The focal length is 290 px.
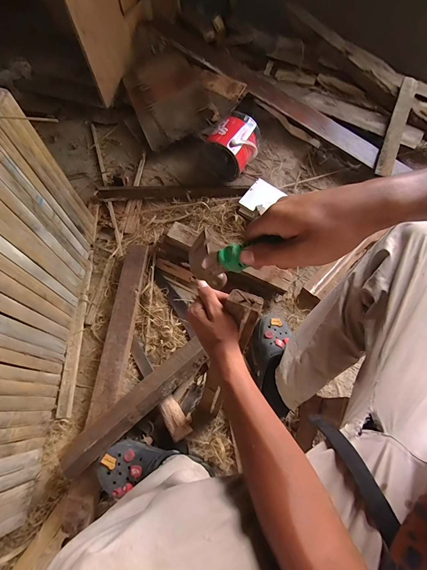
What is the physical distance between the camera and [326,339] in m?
0.58

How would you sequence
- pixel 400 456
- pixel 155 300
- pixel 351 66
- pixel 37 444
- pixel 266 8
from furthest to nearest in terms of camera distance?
pixel 266 8, pixel 351 66, pixel 155 300, pixel 37 444, pixel 400 456

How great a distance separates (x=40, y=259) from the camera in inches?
25.14

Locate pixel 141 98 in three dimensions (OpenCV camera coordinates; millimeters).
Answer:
(-273, -708, 1088)

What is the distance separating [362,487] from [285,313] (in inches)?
20.45

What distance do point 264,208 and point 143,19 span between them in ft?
3.40

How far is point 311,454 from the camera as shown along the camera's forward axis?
0.38m

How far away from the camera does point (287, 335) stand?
2.451 feet

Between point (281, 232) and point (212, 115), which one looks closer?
point (281, 232)

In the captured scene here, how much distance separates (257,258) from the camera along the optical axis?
0.915 ft

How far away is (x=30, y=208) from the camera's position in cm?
60.1

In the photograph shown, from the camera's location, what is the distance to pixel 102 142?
111.6 cm

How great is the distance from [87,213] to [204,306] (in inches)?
24.20

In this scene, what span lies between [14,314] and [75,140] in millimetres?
855

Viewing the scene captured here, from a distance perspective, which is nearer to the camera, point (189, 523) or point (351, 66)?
point (189, 523)

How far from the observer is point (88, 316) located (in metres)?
0.80

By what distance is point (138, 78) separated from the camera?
1151 mm

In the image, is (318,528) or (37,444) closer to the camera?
(318,528)

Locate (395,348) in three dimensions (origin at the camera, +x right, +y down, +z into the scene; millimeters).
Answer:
(277, 96, 437)

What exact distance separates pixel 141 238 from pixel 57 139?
616 millimetres

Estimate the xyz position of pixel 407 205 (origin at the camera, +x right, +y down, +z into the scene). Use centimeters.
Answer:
(15.8, -6.5, 23.3)

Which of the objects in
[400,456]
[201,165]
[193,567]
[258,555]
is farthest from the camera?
[201,165]

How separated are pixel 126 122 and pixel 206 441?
1156 mm
